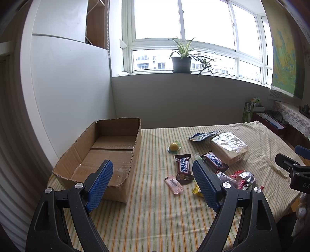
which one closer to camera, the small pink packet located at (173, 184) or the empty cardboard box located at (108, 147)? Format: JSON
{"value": "small pink packet"}
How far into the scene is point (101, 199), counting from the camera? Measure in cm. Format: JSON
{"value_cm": 19.0}
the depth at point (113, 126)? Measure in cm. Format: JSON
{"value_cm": 39.1}
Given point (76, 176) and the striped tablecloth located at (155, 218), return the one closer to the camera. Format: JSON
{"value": "striped tablecloth located at (155, 218)"}
